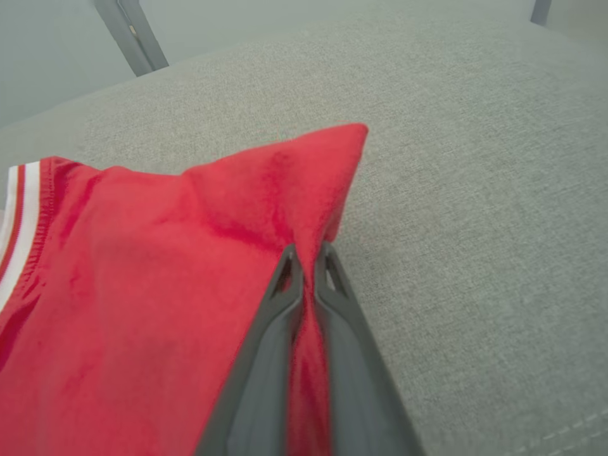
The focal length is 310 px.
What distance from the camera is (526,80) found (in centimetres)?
22.8

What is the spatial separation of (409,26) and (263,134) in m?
0.22

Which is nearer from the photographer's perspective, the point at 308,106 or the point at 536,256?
the point at 536,256

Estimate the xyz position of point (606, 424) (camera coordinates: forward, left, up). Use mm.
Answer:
(109, -110, -71)

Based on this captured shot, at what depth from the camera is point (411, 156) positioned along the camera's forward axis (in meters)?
0.20

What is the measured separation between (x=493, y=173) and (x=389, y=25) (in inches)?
9.30

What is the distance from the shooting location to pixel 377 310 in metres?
0.14

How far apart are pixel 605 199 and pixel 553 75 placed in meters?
0.13

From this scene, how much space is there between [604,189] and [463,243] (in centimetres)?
8.4

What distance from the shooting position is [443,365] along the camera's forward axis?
0.13m

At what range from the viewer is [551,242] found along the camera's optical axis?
5.87 inches

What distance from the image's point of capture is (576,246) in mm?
146

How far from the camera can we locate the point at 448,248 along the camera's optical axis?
6.13 inches

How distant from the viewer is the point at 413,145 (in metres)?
0.20

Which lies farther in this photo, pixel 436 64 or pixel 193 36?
pixel 193 36

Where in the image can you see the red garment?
[113,285]

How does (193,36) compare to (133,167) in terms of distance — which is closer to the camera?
(133,167)

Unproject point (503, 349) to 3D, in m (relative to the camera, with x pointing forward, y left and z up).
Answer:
(0.128, -0.082, -0.050)
